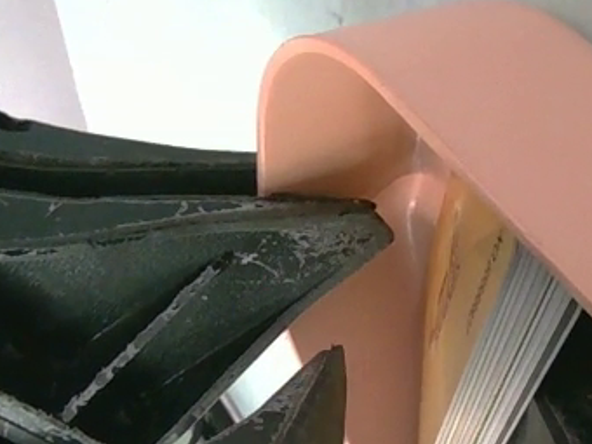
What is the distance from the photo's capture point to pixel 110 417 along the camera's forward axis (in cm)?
17.6

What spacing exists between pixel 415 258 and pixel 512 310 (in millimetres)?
65

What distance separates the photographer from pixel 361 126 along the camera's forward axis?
6.07 inches

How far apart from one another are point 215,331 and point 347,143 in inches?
2.10

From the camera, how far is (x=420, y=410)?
0.166 metres

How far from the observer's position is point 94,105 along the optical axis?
518 mm

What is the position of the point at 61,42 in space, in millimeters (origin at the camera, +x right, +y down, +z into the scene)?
(-166, -130, 597)

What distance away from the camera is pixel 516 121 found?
0.103m

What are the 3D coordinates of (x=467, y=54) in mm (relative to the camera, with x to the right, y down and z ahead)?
(26, -25, 114)

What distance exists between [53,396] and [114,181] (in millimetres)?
47

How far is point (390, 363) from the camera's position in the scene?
17.8 cm

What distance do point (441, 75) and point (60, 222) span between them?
0.267ft

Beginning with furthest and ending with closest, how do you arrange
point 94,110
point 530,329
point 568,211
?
point 94,110
point 530,329
point 568,211

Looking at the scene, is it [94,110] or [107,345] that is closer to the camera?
[107,345]

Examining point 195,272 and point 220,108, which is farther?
point 220,108

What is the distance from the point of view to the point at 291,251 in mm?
168

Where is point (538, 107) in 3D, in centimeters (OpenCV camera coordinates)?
(3.5, -1.7, 10.5)

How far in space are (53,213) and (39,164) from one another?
0.017 metres

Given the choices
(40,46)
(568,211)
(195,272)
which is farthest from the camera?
(40,46)

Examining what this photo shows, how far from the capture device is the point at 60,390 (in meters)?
0.168

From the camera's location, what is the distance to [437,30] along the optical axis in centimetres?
11.9

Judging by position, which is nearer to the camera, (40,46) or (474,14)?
(474,14)

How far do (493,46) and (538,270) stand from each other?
0.036 metres
